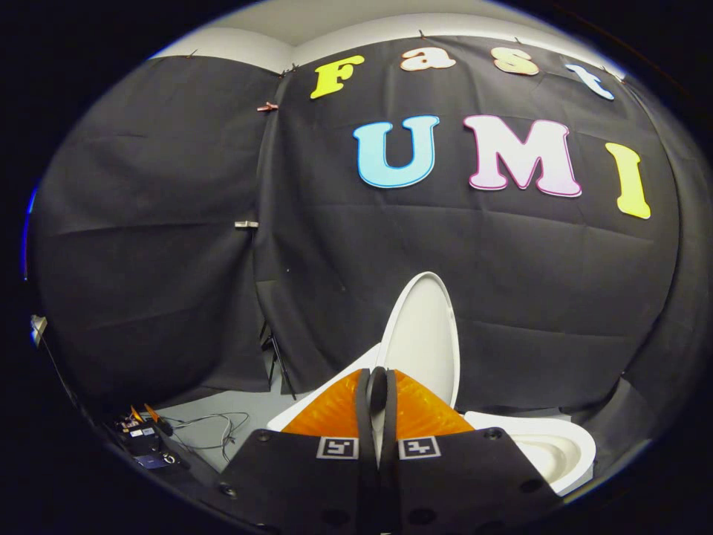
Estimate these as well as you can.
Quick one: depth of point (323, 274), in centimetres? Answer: 92.8 cm.
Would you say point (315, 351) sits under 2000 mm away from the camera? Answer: Yes.
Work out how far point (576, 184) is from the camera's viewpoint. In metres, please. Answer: 0.447 m.
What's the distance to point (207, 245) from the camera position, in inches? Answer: 34.7 in.
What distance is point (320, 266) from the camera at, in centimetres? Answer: 92.9 cm.
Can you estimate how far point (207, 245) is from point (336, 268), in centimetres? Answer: 56.4 cm.
